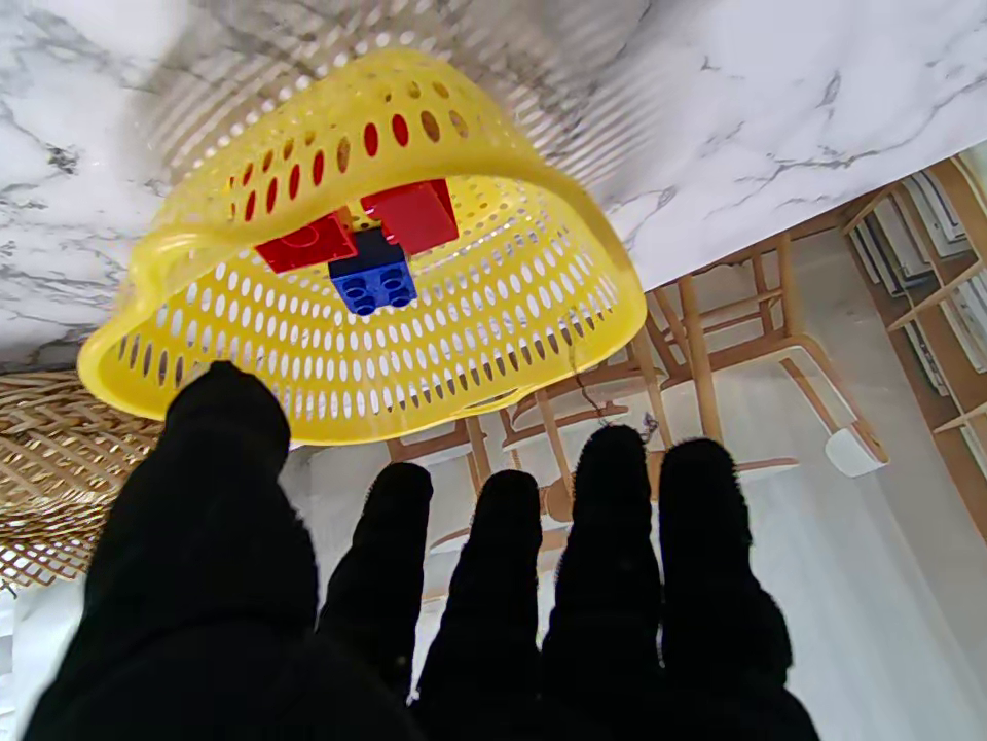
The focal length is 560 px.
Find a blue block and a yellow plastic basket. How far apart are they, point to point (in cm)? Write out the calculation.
Blue block: at (371, 280), depth ≈ 23.0 cm
Yellow plastic basket: at (477, 340), depth ≈ 26.6 cm
Difference across the image ≈ 4.9 cm
Depth difference = 26.6 − 23.0 = 3.6 cm
Total distance = √(difference across the image² + depth difference²) = √(4.9² + 3.6²) = 6.1 cm
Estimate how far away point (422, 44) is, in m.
0.162
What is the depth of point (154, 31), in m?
0.142
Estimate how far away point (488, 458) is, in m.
0.703
